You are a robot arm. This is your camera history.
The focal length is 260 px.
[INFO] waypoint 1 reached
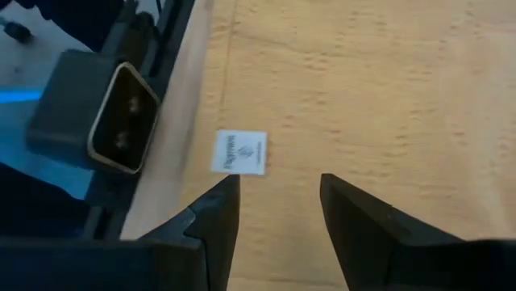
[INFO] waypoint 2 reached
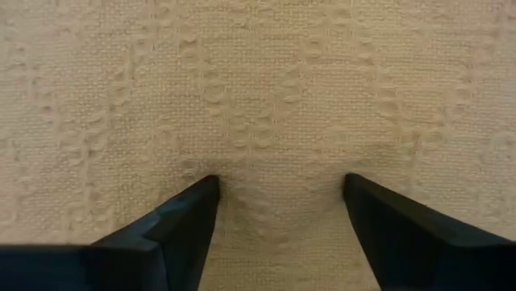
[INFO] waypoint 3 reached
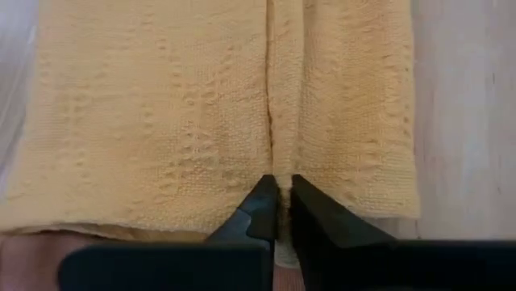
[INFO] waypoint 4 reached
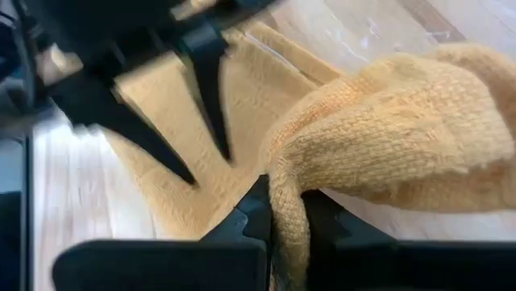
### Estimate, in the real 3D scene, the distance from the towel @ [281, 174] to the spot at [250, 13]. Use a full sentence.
Between the towel @ [281, 174] and the spot at [250, 13], the distance is 11.0 cm.

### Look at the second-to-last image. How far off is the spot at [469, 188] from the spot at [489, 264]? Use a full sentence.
The actual distance between the spot at [489, 264] and the spot at [469, 188] is close to 11.7 cm.

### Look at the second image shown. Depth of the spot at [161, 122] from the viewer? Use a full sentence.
The distance between the lens and the spot at [161, 122] is 10.0 cm.

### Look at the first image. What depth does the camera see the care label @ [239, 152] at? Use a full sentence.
The estimated depth of the care label @ [239, 152] from the camera is 15.0 cm.

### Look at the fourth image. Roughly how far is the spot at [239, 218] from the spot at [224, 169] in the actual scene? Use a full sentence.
A straight line from the spot at [239, 218] to the spot at [224, 169] would be 14.7 cm long.

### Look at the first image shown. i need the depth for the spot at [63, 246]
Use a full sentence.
The depth of the spot at [63, 246] is 3.5 cm.

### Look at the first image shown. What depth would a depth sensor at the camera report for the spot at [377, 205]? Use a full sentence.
The spot at [377, 205] lies at roughly 7.6 cm from the camera.

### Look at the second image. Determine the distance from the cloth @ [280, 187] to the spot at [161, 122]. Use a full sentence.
Measured point to point, the cloth @ [280, 187] and the spot at [161, 122] are 5.3 cm apart.

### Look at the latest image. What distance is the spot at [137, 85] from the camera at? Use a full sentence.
The spot at [137, 85] has a depth from the camera of 26.6 cm.

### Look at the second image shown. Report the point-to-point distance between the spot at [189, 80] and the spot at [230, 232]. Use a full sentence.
distance from the spot at [189, 80] to the spot at [230, 232] is roughly 6.2 cm

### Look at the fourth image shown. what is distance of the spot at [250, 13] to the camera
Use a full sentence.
By my estimate, the spot at [250, 13] is 15.3 cm from the camera.

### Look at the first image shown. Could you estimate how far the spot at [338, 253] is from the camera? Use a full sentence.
The scene depth at the spot at [338, 253] is 9.1 cm.

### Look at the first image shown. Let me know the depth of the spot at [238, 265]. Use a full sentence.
The distance between the lens and the spot at [238, 265] is 13.3 cm.

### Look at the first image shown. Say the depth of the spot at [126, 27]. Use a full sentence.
The distance from the camera to the spot at [126, 27] comes out to 14.1 cm.

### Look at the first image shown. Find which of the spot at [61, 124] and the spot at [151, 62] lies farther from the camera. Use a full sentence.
Measured from the camera, the farther of the spot at [61, 124] and the spot at [151, 62] is the spot at [151, 62].

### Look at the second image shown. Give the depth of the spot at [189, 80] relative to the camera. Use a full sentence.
The spot at [189, 80] has a depth from the camera of 9.8 cm.

